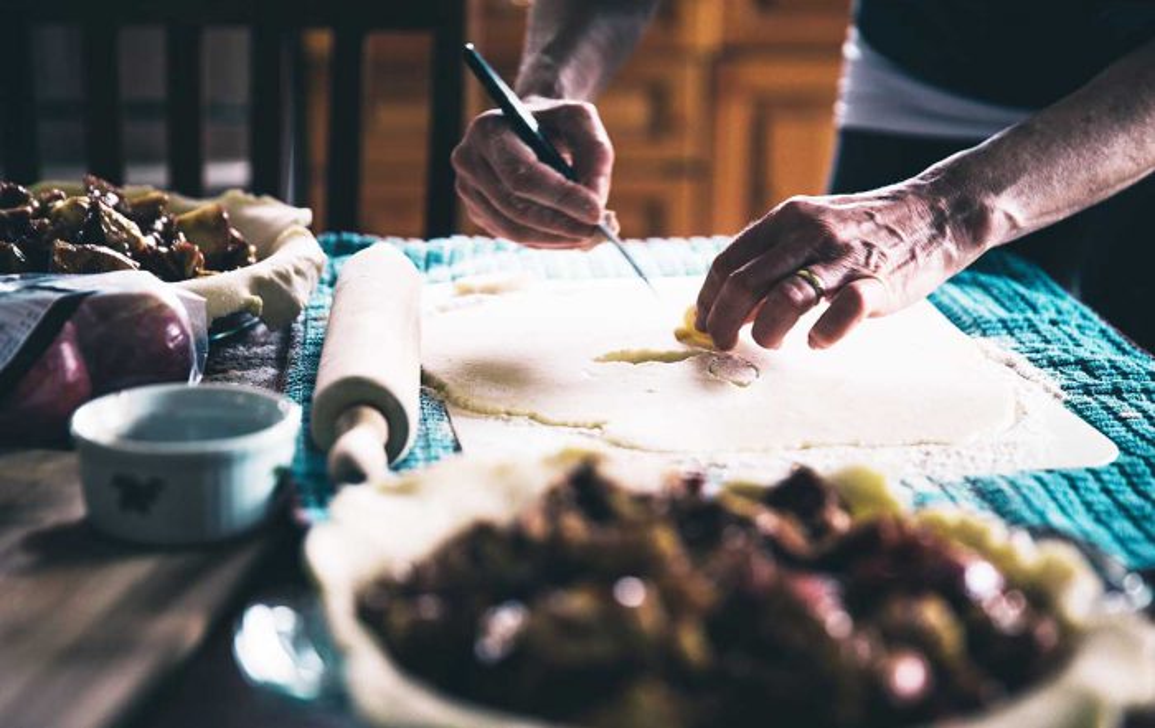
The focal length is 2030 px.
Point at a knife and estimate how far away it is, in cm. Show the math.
Location: (538, 139)
Edges: (466, 43), (657, 294)
Span in pixels = √((657 - 466)² + (294 - 43)²) = 315 px
True span ≈ 20.6 cm
Depth = focal length × true span / span in pixels = 2030 × 20.6 / 315 = 132.8 cm
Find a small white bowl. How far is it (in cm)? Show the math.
Location: (183, 459)
Edges: (81, 474), (296, 443)
Span in pixels = √((296 - 81)² + (474 - 443)²) = 217 px
True span ≈ 10.1 cm
Depth = focal length × true span / span in pixels = 2030 × 10.1 / 217 = 94.5 cm
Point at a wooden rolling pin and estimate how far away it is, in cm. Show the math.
Location: (370, 367)
Edges: (353, 482), (385, 245)
Span in pixels = √((385 - 353)² + (482 - 245)²) = 239 px
True span ≈ 12.3 cm
Depth = focal length × true span / span in pixels = 2030 × 12.3 / 239 = 104.5 cm
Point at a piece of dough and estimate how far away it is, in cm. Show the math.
Location: (700, 388)
Edges: (423, 349), (1012, 398)
Span in pixels = √((1012 - 423)² + (398 - 349)²) = 591 px
True span ≈ 34.6 cm
Depth = focal length × true span / span in pixels = 2030 × 34.6 / 591 = 118.8 cm
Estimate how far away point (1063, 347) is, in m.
1.272
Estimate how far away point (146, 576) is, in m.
0.924
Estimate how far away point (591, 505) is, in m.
0.841
